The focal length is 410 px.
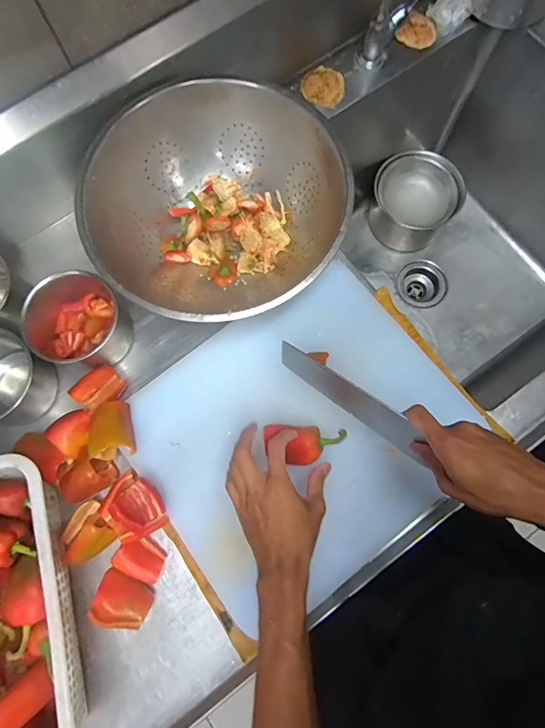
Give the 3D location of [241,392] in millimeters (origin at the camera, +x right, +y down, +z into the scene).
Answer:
(-42, 39, 561)

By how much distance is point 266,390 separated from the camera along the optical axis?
1.848 feet

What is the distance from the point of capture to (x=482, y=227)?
98.1 centimetres

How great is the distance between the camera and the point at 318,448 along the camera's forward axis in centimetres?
48.7

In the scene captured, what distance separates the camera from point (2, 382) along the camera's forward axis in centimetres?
57.4

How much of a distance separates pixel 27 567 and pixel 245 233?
50.0 centimetres

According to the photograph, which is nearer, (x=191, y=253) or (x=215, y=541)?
(x=215, y=541)

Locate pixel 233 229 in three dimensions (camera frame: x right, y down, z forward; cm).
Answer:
(-5.9, -20.0, 60.6)

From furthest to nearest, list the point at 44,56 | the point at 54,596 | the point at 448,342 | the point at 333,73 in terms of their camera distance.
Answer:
the point at 448,342, the point at 333,73, the point at 44,56, the point at 54,596

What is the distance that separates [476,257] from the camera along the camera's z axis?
3.210ft

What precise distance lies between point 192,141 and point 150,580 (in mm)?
594

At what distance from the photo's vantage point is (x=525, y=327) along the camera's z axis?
0.929m

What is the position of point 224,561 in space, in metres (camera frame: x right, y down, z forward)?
(-0.058, 0.240, 0.495)

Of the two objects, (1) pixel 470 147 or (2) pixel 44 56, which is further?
(1) pixel 470 147

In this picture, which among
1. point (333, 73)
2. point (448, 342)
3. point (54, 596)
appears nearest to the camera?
point (54, 596)

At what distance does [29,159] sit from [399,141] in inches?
32.76

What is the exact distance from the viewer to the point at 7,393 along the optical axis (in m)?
0.580

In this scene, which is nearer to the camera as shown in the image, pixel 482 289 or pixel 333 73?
pixel 333 73

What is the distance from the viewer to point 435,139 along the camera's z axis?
97.2cm

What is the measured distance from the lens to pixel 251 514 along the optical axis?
0.425 metres

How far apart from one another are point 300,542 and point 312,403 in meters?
0.196

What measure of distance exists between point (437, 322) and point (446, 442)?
2.075 feet

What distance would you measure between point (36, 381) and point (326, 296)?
403mm
